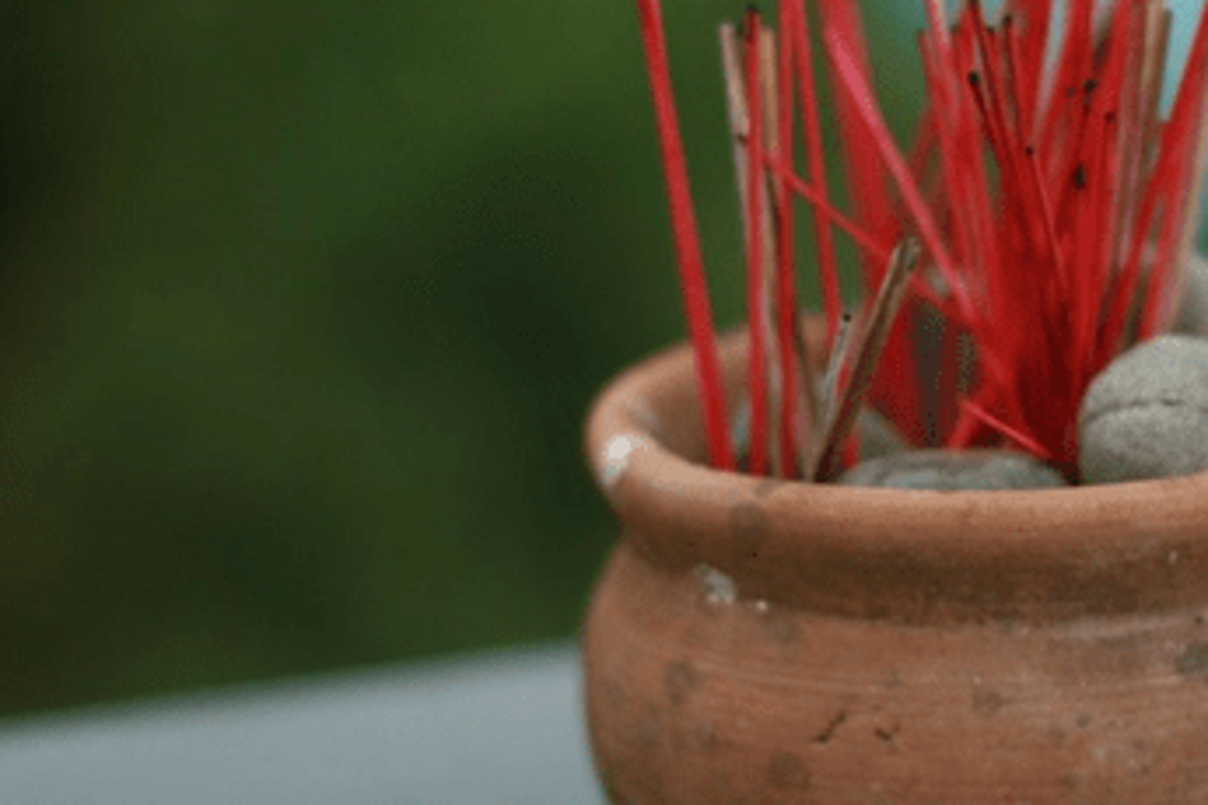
<question>I'm wondering how far the small pebble at x=954, y=470 is from the pot rim at x=992, y=526.</question>
<answer>I get 1.4 inches.</answer>
<question>Tell me how far it is between the wooden stick at x=863, y=358 and the red incense stick at x=681, y=215.</question>
<answer>I get 1.6 inches.</answer>
<question>How far into the scene is the red incense stick at x=681, y=215, counting from the camera?</question>
<answer>Estimated at 17.7 inches.</answer>
<question>Please tell me the depth of the pot rim as seen from the camera.</question>
<answer>Roughly 15.7 inches from the viewpoint.</answer>
<question>Along the viewing direction, how far away is the small pebble at x=954, y=470?</question>
<answer>Looks like 17.2 inches.</answer>
<question>What depth does the camera see the spot at x=831, y=642 at?</question>
<answer>I'd estimate 16.3 inches.</answer>
<question>Would you say the wooden stick at x=863, y=358 lies more than 9 inches from where the camera is? True or false?</question>
<answer>True</answer>
